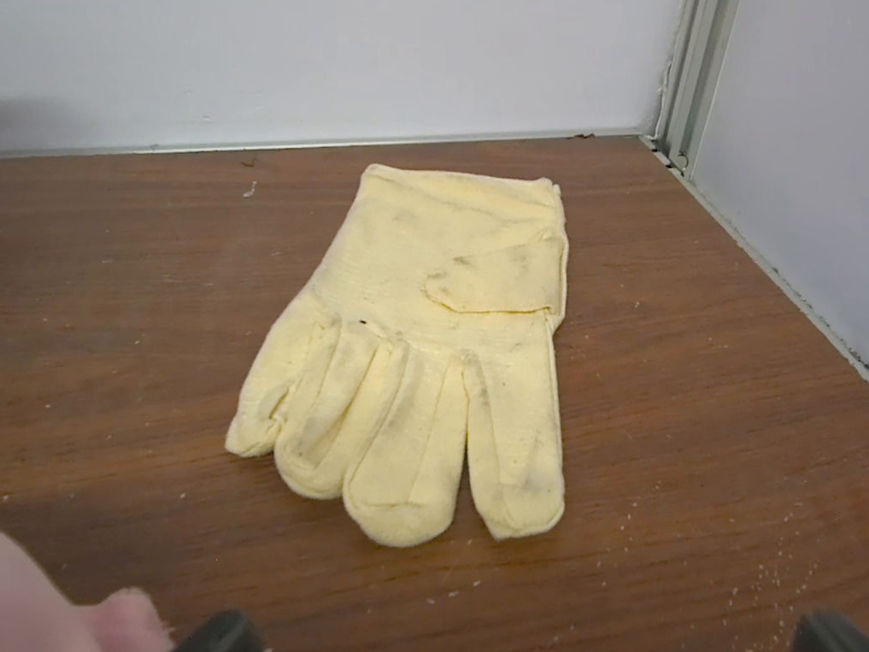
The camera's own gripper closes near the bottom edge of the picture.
How far forward, along the gripper's axis, is the cream glove located at (432,347) from the tips of the jaws? Roughly is fine. Reply in plain English.
Close to 17 centimeters.
Where does the cream glove located at (432,347) sit laterally compared with the fingertips? Roughly is fine. Reply in plain English.
Something like 3 centimeters left.
